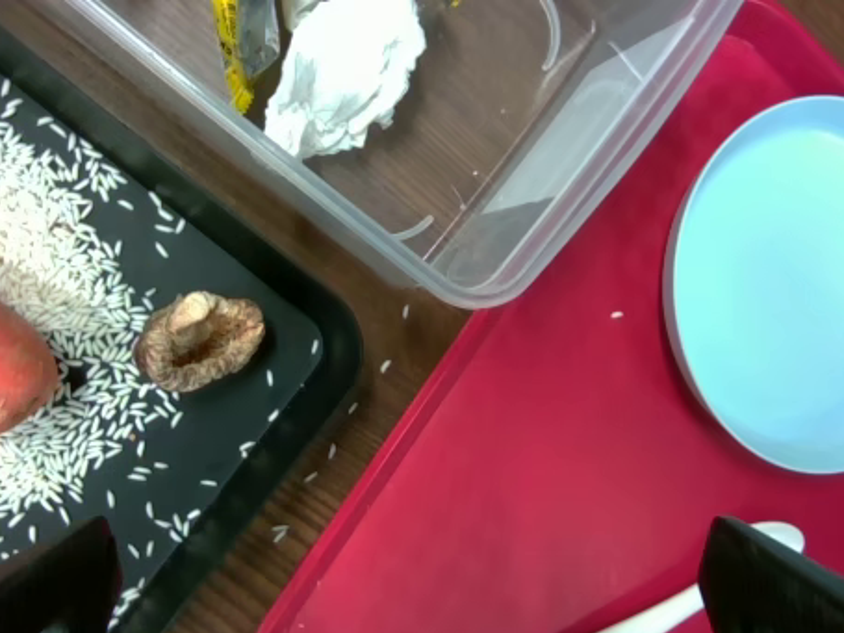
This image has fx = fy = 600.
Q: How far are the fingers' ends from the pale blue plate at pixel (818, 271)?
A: 31.4 cm
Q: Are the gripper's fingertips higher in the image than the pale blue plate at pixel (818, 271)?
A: no
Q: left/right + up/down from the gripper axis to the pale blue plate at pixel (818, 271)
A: right: 21.3 cm, then down: 3.6 cm
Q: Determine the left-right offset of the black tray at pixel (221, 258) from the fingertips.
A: left: 7.7 cm
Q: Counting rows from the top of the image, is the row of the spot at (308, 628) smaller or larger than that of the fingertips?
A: larger
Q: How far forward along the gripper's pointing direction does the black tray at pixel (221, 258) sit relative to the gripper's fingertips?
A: 15.9 cm
